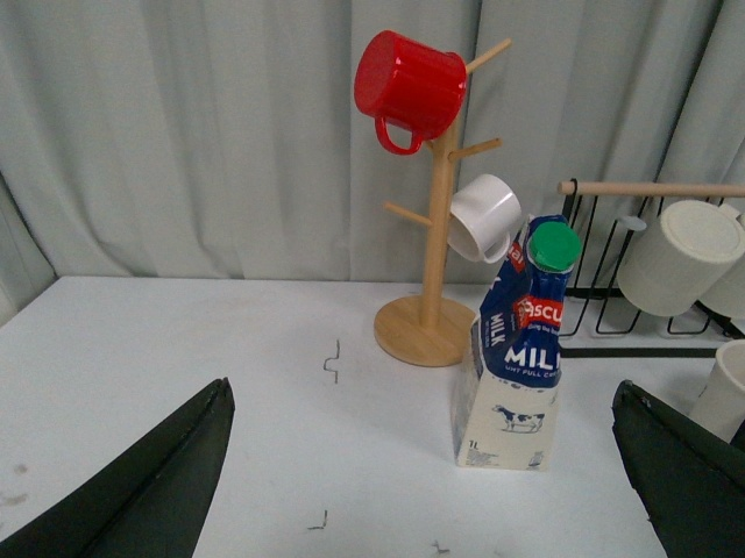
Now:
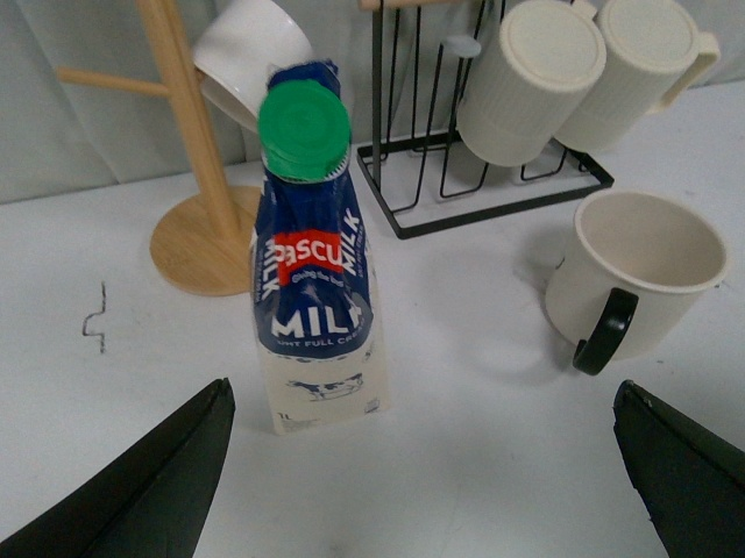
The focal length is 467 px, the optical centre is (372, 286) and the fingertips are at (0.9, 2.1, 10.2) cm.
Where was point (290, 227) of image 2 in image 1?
[535, 295]
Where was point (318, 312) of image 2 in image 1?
[536, 352]
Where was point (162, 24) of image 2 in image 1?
[444, 186]
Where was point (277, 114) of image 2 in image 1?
[544, 235]
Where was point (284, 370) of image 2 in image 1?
[497, 394]
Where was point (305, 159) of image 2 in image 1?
[556, 259]
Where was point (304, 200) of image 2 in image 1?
[547, 281]
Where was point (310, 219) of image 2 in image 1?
[547, 293]
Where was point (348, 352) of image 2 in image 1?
[546, 388]
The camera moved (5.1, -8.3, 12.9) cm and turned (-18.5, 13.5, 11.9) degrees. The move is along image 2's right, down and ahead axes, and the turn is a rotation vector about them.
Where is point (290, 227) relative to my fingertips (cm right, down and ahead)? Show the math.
Match in image 1: (535, 295)
Lens distortion: small
Without the rotation = (535, 295) rotated by (18.5, -13.5, -11.9) degrees = (407, 120)
Parallax in x = 407 - 290 = 117 px
Pixels from centre = 407 - 372 = 35 px
Depth = (focal length × move right - pixels from centre × move ahead) / parallax = (467 × 5.1 - 35 × 12.9) / 117 = (2381.7 - 451.5) / 117 = 1930.2 / 117 = 16.5 cm
Right of the camera = (x - centre x) × depth / focal length = (290 - 372) × 16.5 / 467 = -2.9 cm
Down from the camera = (y - centre y) × depth / focal length = (227 - 286) × 16.5 / 467 = -2.1 cm
From the fingertips = (right, down, depth) - fingertips = (-2.9, -2.1, 16.5) - (0.9, 2.1, 10.2) = (-3.8, -4.2, 6.3) cm
Between the fingers? no
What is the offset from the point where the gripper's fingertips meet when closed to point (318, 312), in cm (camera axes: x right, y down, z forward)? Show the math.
Match in image 1: (536, 352)
Lens distortion: small
Without the rotation = (536, 352) rotated by (18.5, -13.5, -11.9) degrees = (415, 178)
Parallax in y = 178 - 312 = -134 px
Pixels from centre = 178 - 286 = -108 px
Depth = (focal length × move down - pixels from centre × move ahead) / parallax = (467 × (-8.3) - (-108) × 12.9) / (-134) = (-3876.1 - (-1393.2)) / (-134) = -2482.9 / (-134) = 18.5 cm
Right of the camera = (x - centre x) × depth / focal length = (318 - 372) × 18.5 / 467 = -2.1 cm
Down from the camera = (y - centre y) × depth / focal length = (312 - 286) × 18.5 / 467 = 1.0 cm
From the fingertips = (right, down, depth) - fingertips = (-2.1, 1.0, 18.5) - (0.9, 2.1, 10.2) = (-3.0, -1.1, 8.3) cm
Between the fingers? no
